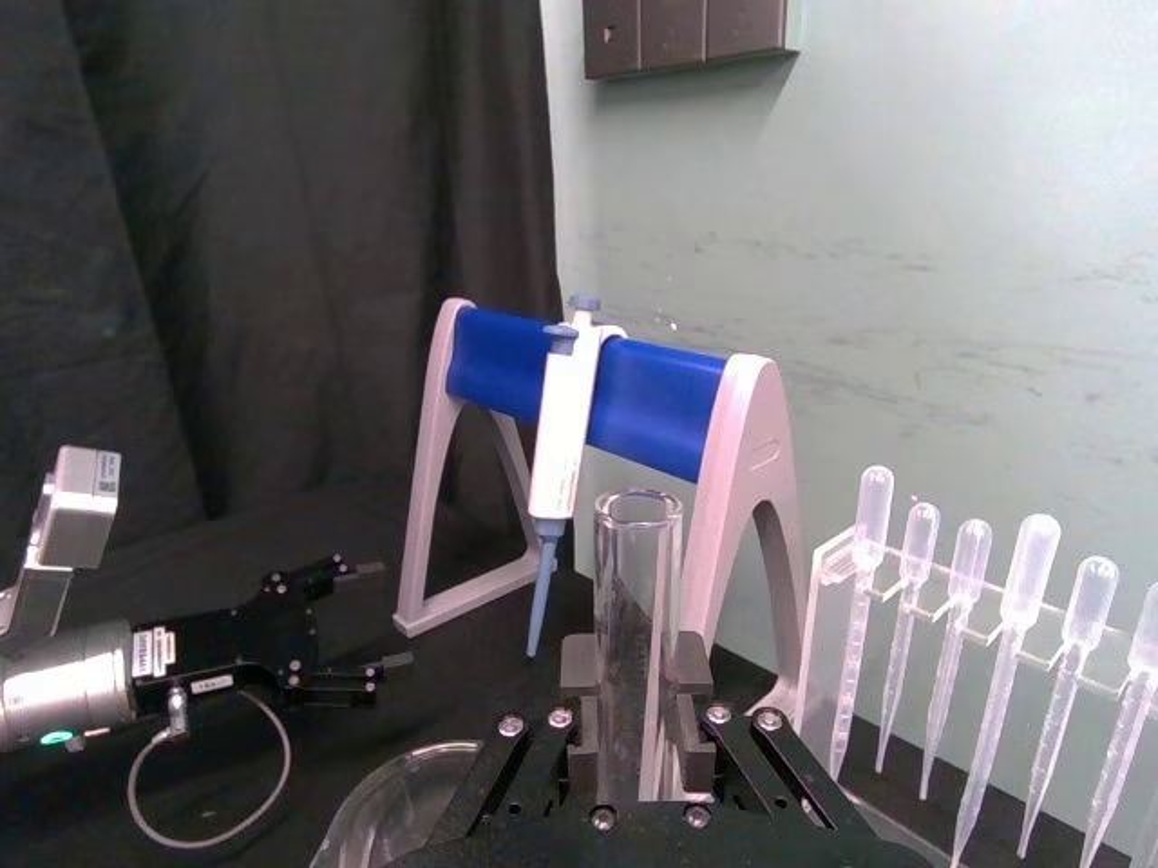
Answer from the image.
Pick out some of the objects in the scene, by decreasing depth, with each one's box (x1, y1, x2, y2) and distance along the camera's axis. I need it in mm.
1. gray switch panel: [583, 0, 641, 80]; 799 mm
2. black curtain: [0, 0, 559, 552]; 752 mm
3. white micropipette: [829, 465, 894, 779]; 340 mm
4. white micropipette: [876, 503, 939, 772]; 326 mm
5. clear plastic bowl: [311, 741, 481, 868]; 318 mm
6. white micropipette: [919, 519, 992, 799]; 307 mm
7. white micropipette: [950, 514, 1060, 868]; 285 mm
8. clear acrylic pipette rack: [793, 528, 1158, 852]; 278 mm
9. white micropipette: [1019, 555, 1118, 859]; 278 mm

